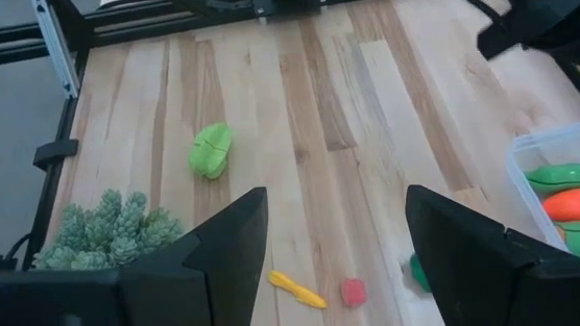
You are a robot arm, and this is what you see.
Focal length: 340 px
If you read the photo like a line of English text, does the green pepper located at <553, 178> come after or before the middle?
After
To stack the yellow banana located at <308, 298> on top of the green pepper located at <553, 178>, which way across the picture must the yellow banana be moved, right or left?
Right
